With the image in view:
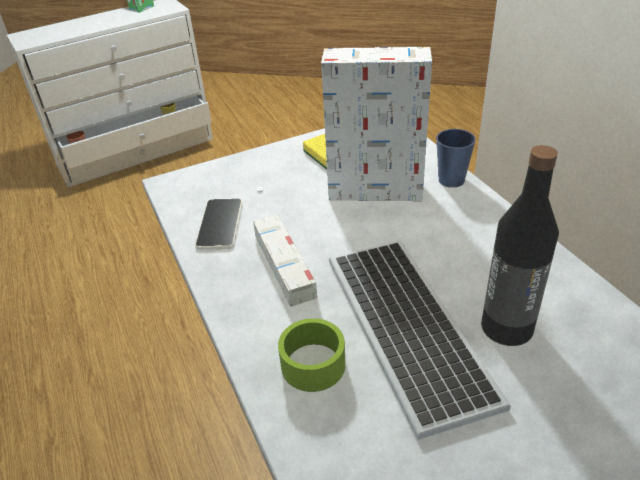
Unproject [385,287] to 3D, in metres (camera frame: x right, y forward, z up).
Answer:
(0.103, 0.963, -0.075)

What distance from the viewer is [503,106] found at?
4.947 ft

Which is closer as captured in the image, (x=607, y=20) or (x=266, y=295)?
(x=266, y=295)

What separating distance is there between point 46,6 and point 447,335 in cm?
394.5

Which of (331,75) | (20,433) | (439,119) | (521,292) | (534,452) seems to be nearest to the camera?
(534,452)

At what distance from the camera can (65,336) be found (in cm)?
221.3

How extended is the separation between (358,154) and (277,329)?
365 millimetres

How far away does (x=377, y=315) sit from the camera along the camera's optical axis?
3.012 ft

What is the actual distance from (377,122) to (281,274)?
0.317 m

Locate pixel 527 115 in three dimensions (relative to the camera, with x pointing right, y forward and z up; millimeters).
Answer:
(489, 1438, 293)

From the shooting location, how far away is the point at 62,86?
269.1 centimetres

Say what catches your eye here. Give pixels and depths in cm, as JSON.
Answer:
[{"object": "phone", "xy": [219, 224], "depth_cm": 112.0}]

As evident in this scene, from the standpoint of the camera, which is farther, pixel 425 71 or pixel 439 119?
pixel 439 119

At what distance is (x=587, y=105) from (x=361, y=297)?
68.8cm

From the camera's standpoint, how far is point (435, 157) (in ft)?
4.173

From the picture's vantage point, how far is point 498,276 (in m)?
0.817

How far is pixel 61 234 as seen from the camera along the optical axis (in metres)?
2.682

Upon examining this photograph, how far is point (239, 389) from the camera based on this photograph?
84.4cm
